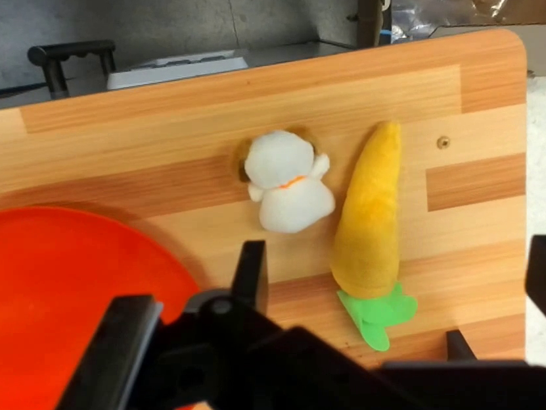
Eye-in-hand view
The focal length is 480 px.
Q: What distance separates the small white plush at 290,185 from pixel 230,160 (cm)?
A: 5.0 centimeters
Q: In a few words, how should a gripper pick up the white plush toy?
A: Squeeze gently around its body.
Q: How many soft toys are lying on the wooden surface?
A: There are two soft toys on the wooden surface.
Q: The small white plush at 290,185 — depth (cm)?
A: 26.8 centimeters
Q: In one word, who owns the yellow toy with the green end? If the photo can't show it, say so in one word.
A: Unknown
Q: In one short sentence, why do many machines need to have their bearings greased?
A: Grease reduces friction and wear between the moving parts.
